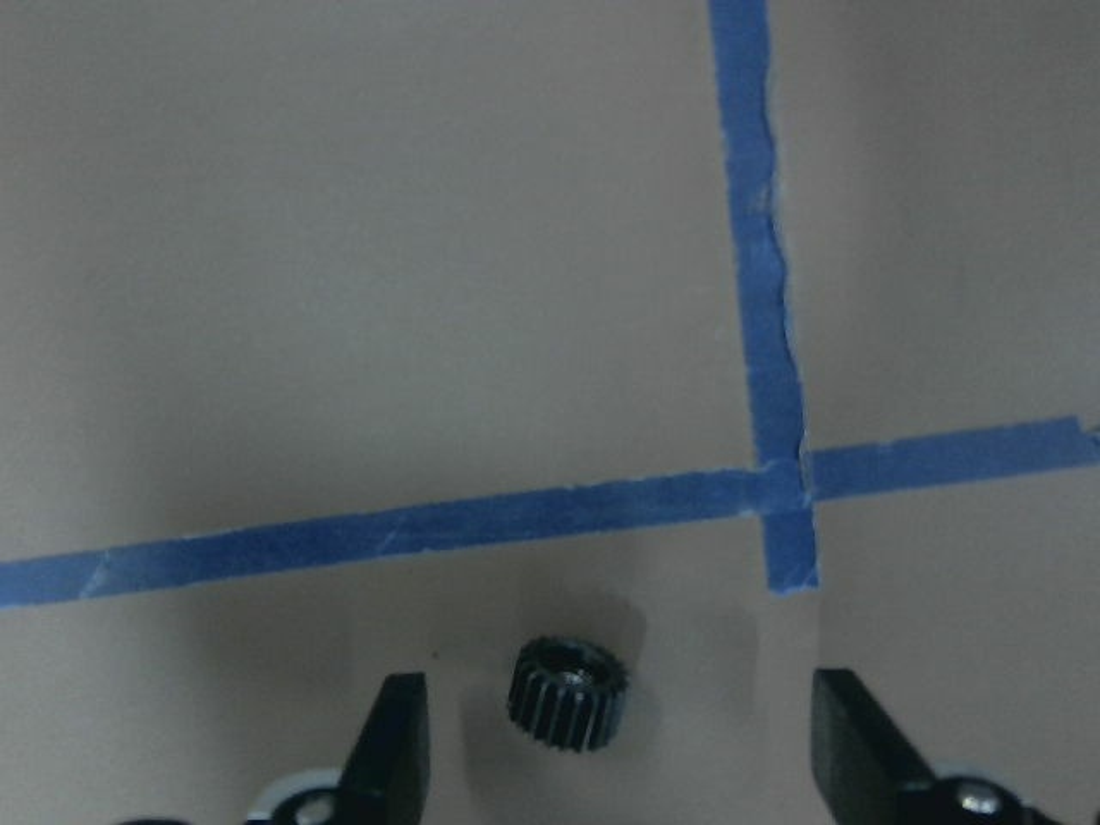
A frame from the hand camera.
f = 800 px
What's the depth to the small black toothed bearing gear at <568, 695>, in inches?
About 5.9 in.
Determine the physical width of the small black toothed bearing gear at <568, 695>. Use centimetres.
About 2.2 cm.
